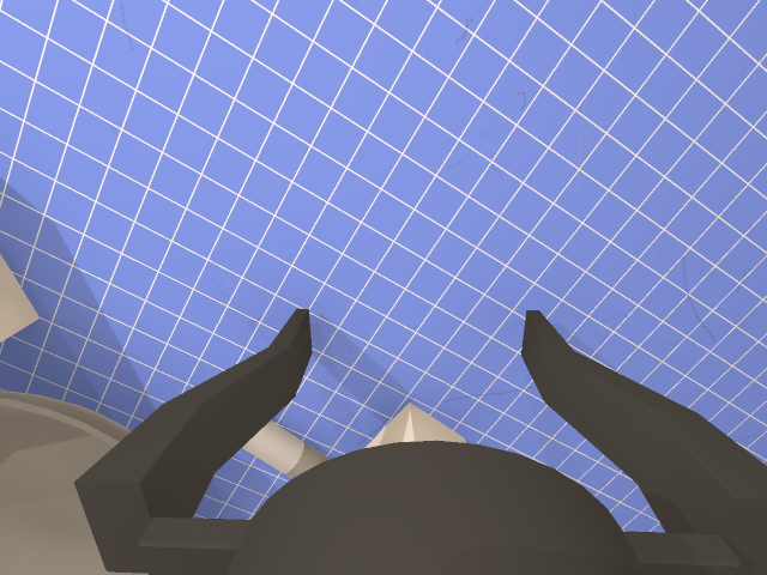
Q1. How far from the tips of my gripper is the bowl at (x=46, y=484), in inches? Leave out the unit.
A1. 6.9

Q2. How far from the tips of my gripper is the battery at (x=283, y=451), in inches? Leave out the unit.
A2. 2.8

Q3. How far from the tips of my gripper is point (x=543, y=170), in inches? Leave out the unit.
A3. 2.8

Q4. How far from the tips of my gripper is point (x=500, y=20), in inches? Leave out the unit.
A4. 4.1

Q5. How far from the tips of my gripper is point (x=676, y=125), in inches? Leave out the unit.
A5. 4.3

